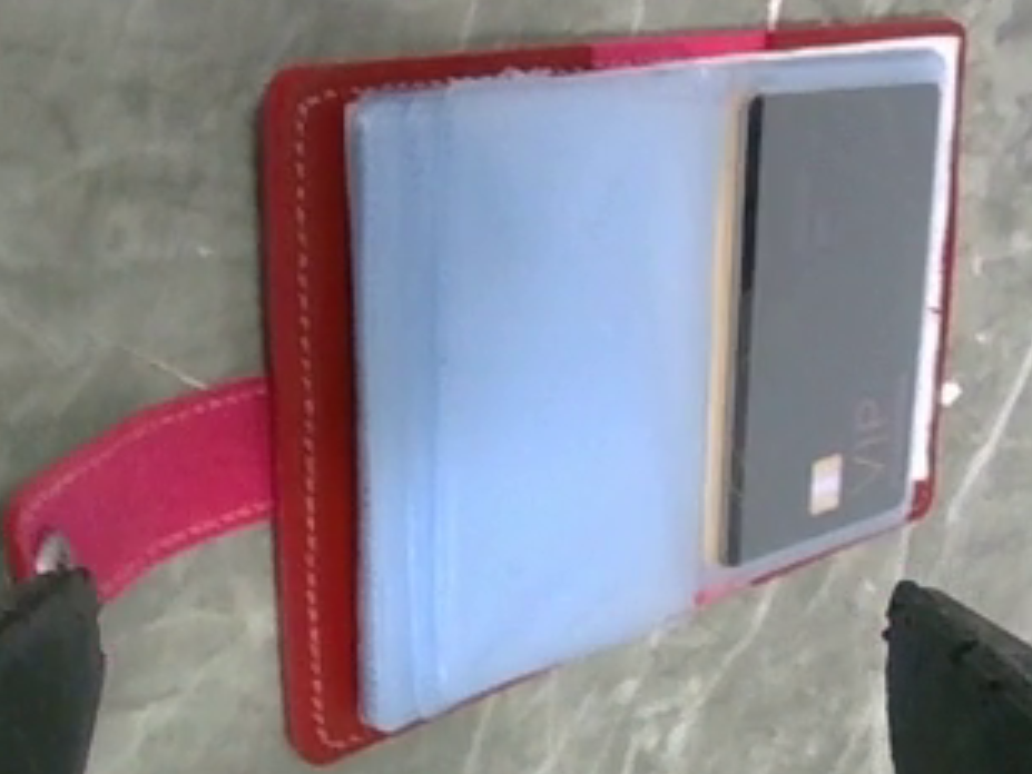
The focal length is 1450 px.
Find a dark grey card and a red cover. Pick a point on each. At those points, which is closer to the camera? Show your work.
Dark grey card: pixel (839, 145), depth ≈ 25.8 cm
Red cover: pixel (308, 95), depth ≈ 18.8 cm
Depths: 18.8 < 25.8
Closer to the camera: red cover
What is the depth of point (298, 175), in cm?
18.9
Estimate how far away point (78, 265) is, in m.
0.18
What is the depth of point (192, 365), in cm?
19.4
